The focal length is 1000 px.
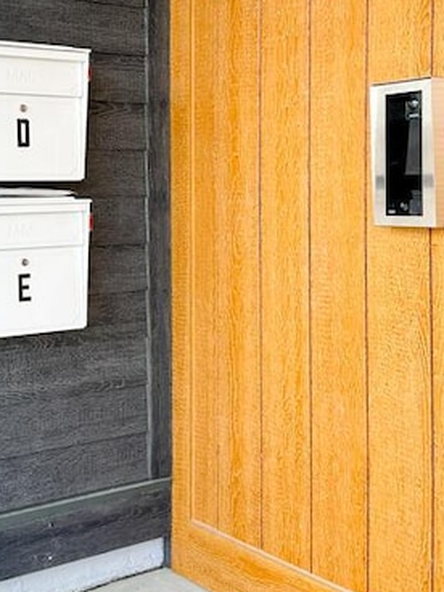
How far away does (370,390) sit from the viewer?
2462 mm

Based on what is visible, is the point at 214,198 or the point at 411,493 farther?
the point at 214,198

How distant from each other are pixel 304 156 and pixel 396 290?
437 millimetres

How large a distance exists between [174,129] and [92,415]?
0.88m

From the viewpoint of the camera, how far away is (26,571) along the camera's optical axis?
9.11ft

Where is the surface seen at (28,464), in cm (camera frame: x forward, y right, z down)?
(276, -53, 46)

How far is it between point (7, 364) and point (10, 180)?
52 centimetres

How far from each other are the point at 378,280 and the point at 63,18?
112cm

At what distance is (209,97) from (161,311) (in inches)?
25.8

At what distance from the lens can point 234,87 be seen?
277cm

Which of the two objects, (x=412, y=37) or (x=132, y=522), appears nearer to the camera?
(x=412, y=37)

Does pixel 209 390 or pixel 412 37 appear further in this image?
pixel 209 390

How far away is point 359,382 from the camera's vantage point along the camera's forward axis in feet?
8.17

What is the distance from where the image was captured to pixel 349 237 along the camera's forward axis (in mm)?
2478

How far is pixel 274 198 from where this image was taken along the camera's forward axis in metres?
2.68

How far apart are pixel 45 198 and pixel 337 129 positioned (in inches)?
30.0

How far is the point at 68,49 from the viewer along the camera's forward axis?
252cm

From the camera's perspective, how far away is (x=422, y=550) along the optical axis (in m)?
2.36

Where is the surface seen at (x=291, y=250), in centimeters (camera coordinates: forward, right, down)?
(264, 18, -12)

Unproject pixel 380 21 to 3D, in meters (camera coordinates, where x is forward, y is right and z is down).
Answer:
(2.34, 0.37, -0.64)

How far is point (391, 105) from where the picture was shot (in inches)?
90.4
